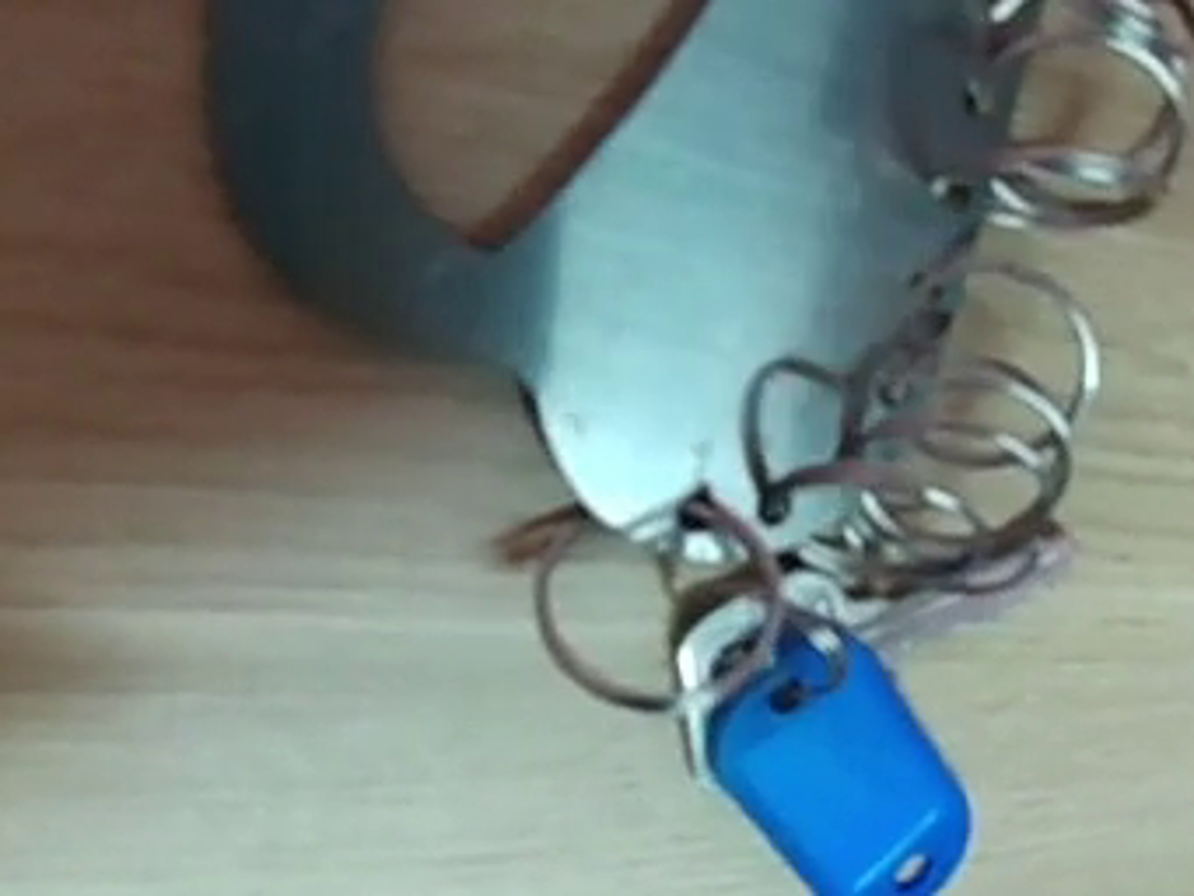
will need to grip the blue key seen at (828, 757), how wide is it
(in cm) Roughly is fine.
2 centimeters.
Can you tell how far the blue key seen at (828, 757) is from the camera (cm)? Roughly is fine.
15 centimeters.
